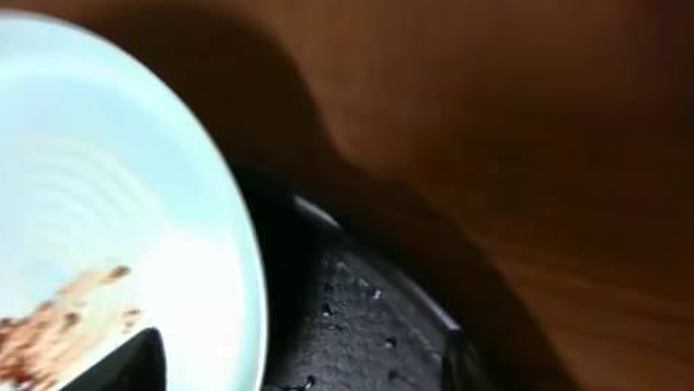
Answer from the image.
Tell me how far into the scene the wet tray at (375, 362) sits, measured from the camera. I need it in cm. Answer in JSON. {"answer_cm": 15.6}
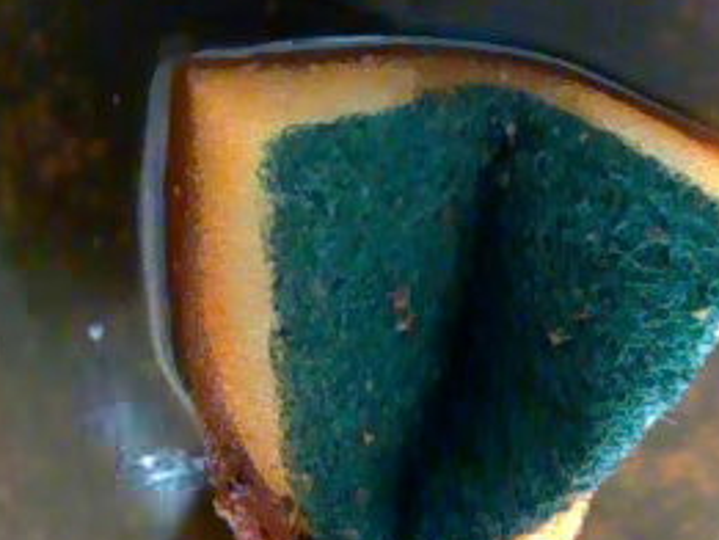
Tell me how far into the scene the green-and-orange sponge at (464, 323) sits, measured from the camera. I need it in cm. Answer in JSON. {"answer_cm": 8.2}
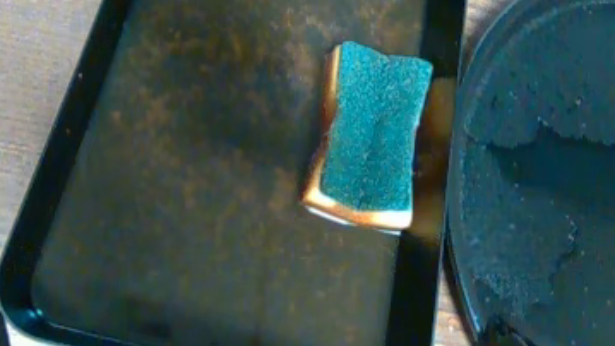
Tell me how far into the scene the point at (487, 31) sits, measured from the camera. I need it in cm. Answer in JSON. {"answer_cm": 34.3}
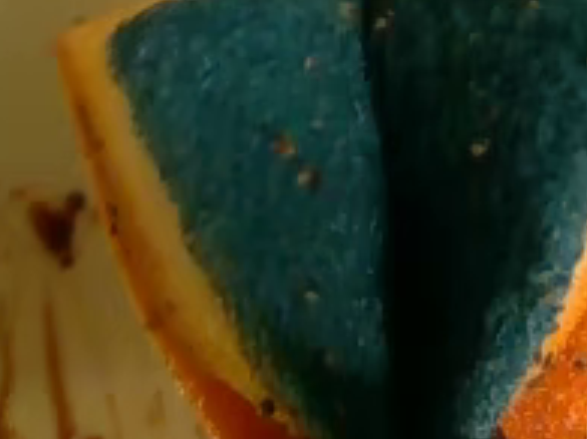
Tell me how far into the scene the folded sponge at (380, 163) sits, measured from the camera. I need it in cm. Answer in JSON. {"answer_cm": 7.4}
